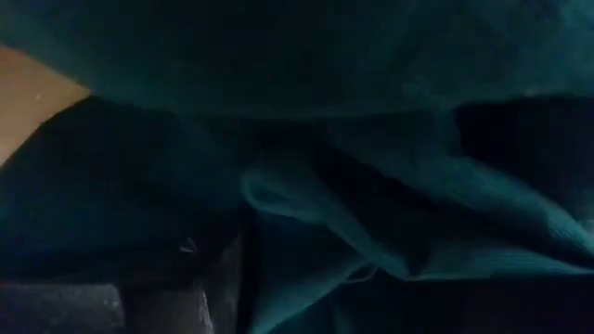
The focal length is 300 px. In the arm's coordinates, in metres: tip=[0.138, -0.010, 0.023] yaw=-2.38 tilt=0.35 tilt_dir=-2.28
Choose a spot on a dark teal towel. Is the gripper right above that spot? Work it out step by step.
Dark teal towel: pixel (371, 223)
Going straight down, the gripper lands at: (325, 218)
Gap right in the picture: about 0.001 m
Gap up in the picture: about 0.011 m
Picture right, in the arm's axes = (cos(yaw), sin(yaw)) = (cos(-2.38), sin(-2.38)) = (-0.724, -0.690)
Picture up, in the arm's axes = (-sin(yaw), cos(yaw)) = (0.690, -0.724)
Move = gap right * picture right + gap up * picture up = 0.001 * (-0.724, -0.690) + 0.011 * (0.690, -0.724) = (0.007, -0.009) m
Target = tip + move = (0.138, -0.010) + (0.007, -0.009) = (0.145, -0.019) m
Distance to move = sqrt(0.007^2 + (-0.009)^2) = 0.011 m
Lined up (within 0.02 m)? 0.011 < 0.02, so yes
